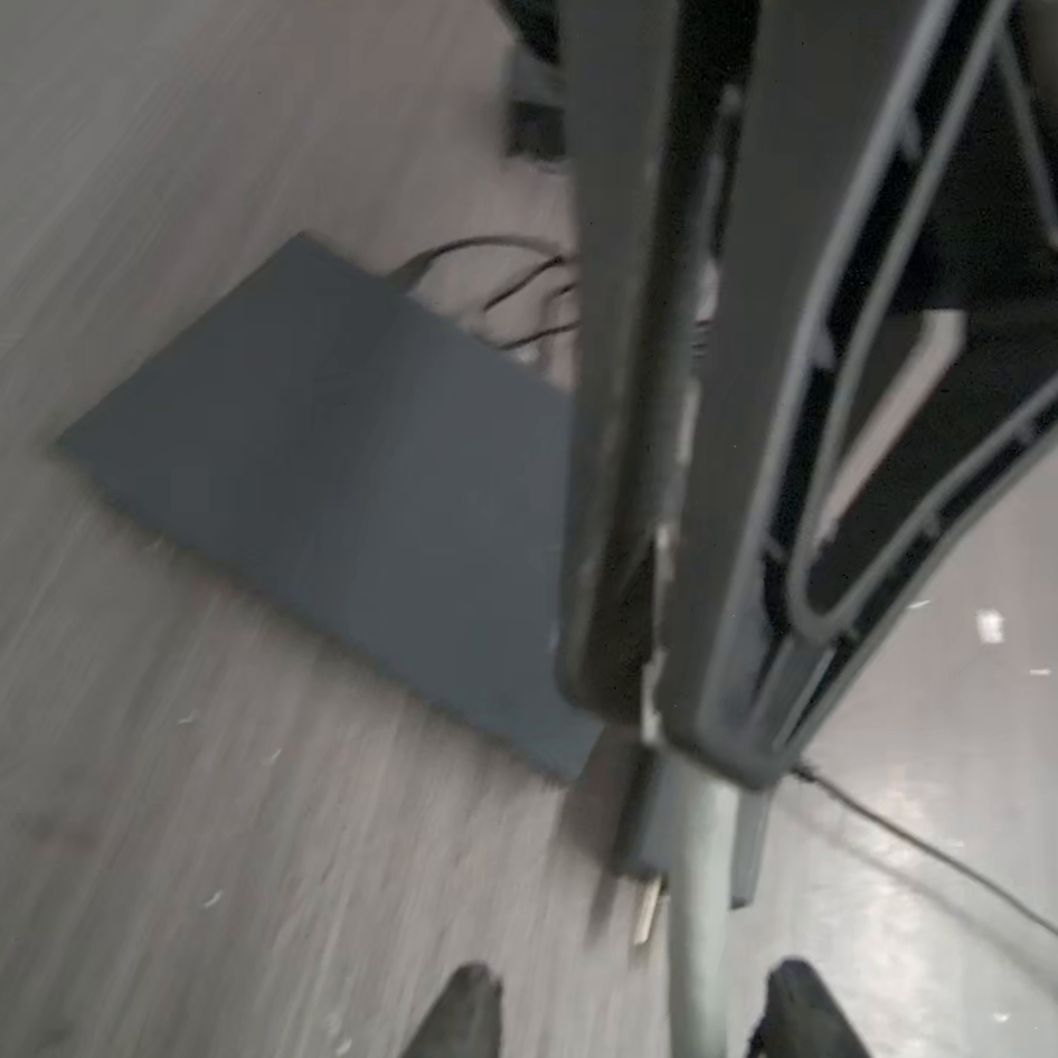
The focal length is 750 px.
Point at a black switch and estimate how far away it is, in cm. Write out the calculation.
Position in the image: (328, 462)
Opposite edges: (307, 628), (484, 340)
Apparent size = √((484 − 307)² + (628 − 340)²) = 338 px
True size ≈ 10.4 cm
Depth = focal length × true size ÷ apparent size = 750 × 10.4 ÷ 338 = 23.1 cm
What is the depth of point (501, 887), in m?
0.200
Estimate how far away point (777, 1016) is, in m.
0.088
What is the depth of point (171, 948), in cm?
17.7
